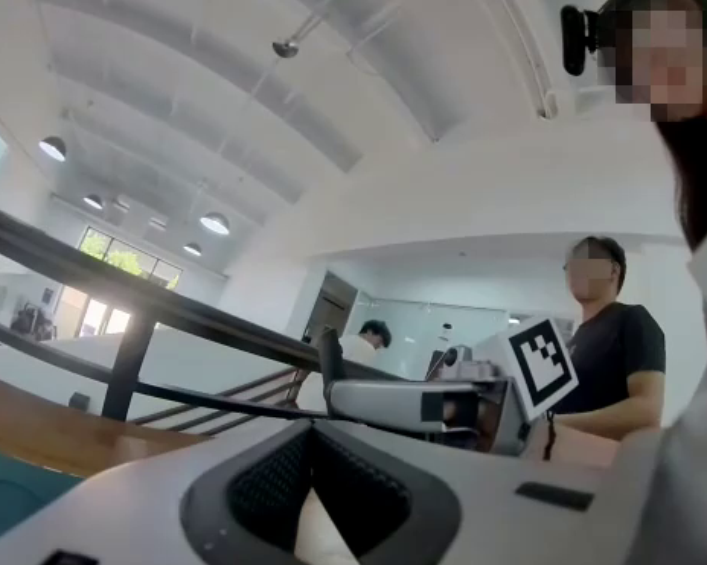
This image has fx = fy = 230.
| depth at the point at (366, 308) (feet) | 15.0 |
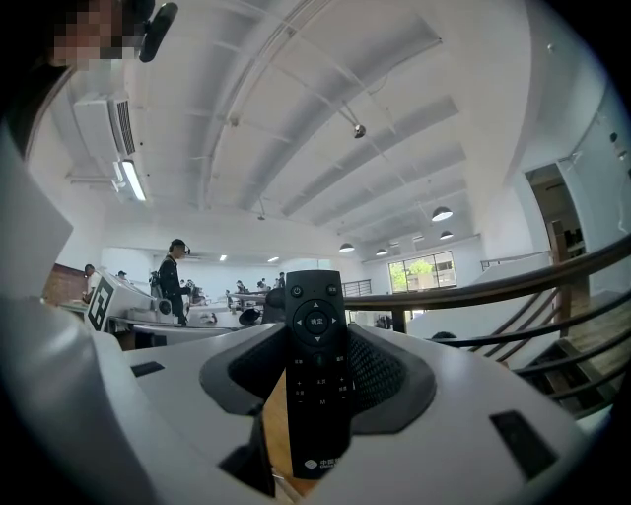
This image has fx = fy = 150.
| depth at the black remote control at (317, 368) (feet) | 0.3 |
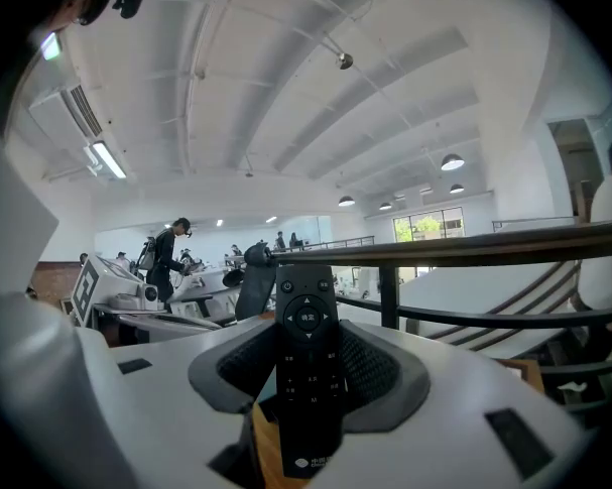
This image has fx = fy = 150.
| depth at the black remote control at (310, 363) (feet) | 0.3 |
